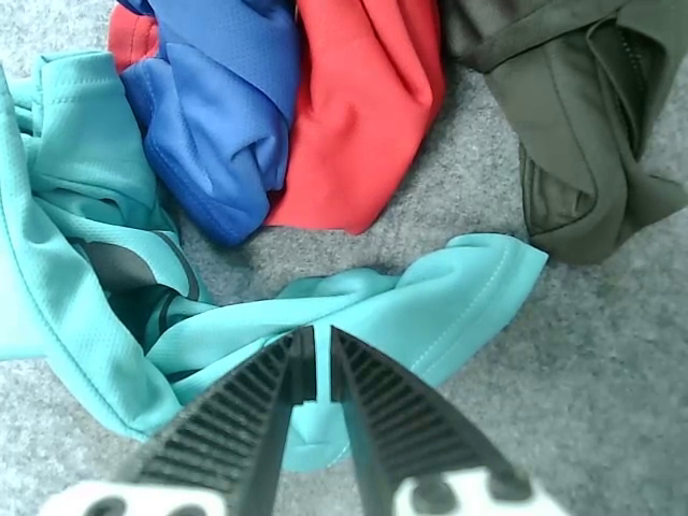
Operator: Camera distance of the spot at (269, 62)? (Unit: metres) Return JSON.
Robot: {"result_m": 0.160}
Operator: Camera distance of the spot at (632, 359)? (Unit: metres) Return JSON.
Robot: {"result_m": 0.196}
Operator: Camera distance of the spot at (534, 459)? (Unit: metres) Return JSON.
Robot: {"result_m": 0.196}
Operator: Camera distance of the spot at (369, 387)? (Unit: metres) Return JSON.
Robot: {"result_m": 0.105}
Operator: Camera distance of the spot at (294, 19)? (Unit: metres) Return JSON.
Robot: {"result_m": 0.165}
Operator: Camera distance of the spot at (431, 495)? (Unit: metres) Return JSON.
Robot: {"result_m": 0.073}
